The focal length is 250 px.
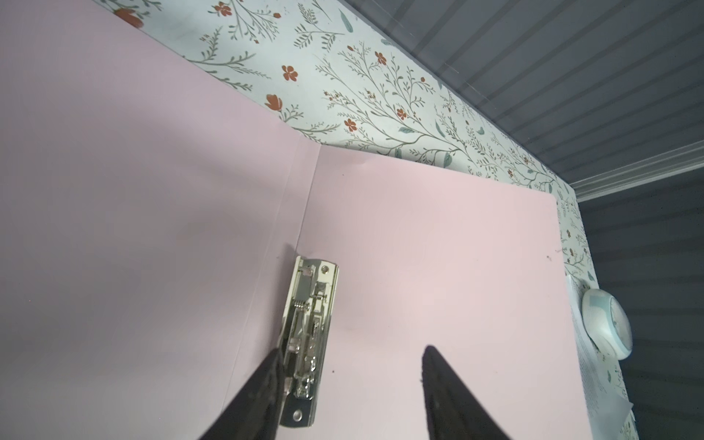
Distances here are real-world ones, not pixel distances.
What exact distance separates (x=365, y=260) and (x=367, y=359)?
69 mm

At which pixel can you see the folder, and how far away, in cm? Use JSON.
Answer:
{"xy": [438, 248], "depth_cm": 20.5}

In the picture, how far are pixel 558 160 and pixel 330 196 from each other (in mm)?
643

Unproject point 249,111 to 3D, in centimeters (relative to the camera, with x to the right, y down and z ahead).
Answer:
(-8.5, -8.4, 20.5)

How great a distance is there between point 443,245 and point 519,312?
0.075 metres

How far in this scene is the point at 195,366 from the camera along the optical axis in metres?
0.144

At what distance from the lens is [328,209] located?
214 millimetres

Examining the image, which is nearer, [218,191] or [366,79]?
[218,191]

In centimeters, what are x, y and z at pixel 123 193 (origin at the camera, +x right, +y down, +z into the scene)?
(-13.7, -1.5, 14.7)

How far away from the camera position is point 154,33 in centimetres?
18.1

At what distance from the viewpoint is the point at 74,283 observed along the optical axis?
12.7 cm

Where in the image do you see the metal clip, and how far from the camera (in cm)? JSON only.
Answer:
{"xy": [310, 334], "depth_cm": 17.2}

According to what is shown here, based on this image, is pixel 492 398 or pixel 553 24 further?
pixel 553 24

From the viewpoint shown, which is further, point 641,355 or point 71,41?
point 641,355

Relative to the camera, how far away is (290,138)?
21.9 cm

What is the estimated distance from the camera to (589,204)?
0.651 m

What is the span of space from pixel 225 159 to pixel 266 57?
0.110 m

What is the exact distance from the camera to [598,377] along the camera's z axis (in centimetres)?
41.7

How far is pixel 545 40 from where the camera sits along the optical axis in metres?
0.367
